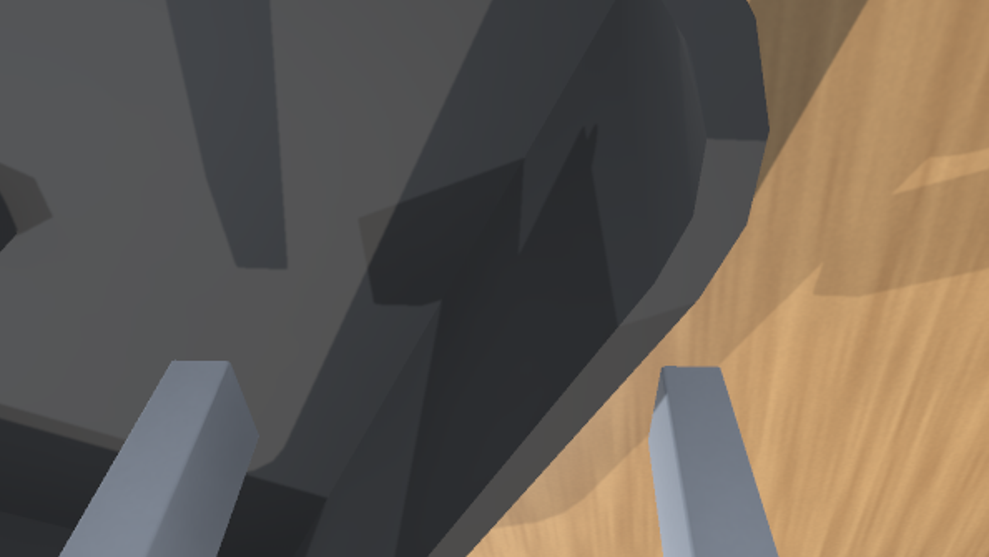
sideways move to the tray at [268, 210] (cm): 2.2 left
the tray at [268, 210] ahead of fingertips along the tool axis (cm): 1.7
